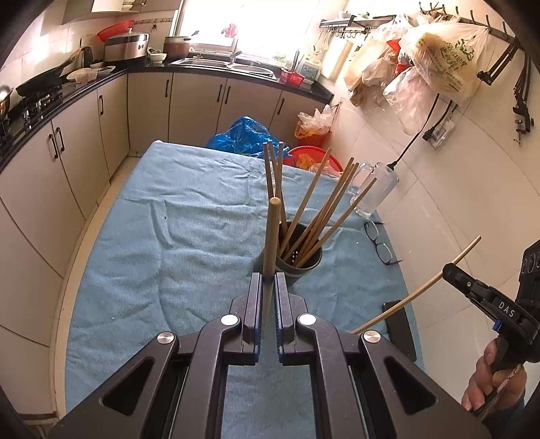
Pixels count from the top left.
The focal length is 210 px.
distance from camera to the blue cloth located at (176, 236)? [centimeters] Round it. Just the number.
34
In this image, which is closer: the dark holder located at (298, 272) or pixel (174, 127)?
dark holder located at (298, 272)
Less than 20 centimetres from the camera: is that where pixel (101, 249) is? Write 1 for yes and 0 for no.
0
Depth reading at pixel (325, 149)? [centimeters] Round it. Just the number.
123
Pixel (360, 150) — depth? [centimeters] Round it. Just the number.
89
Looking at this photo, what's the depth of pixel (155, 172)? [centimeters] Round it. Just the number.
42
Can you tell how far pixel (116, 298) is from the camera? [centimeters] Round it. Just the number.
24
